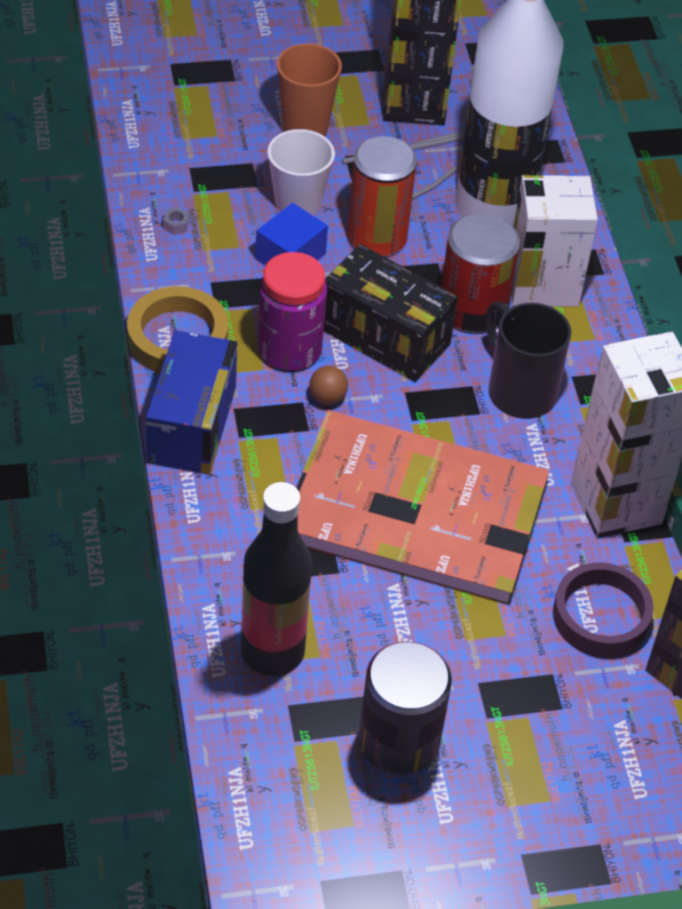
the can at (479,267) camera depth (metres): 2.08
lens-to-cup at (307,86) distance (metres): 2.25
est. distance the point at (575,111) to the cup at (307,86) (metres): 1.51
